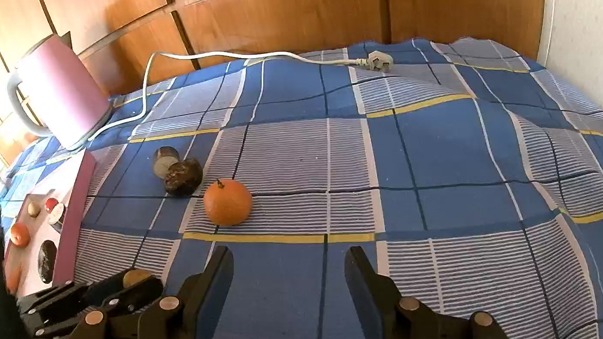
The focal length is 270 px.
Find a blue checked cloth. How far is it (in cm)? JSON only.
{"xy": [482, 184], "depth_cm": 19.3}
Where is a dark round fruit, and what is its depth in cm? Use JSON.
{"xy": [185, 176], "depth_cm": 24.9}
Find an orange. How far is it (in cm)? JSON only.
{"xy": [228, 202], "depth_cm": 20.4}
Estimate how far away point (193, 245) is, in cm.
21.3
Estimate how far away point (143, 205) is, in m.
0.261
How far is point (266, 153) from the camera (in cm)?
27.8
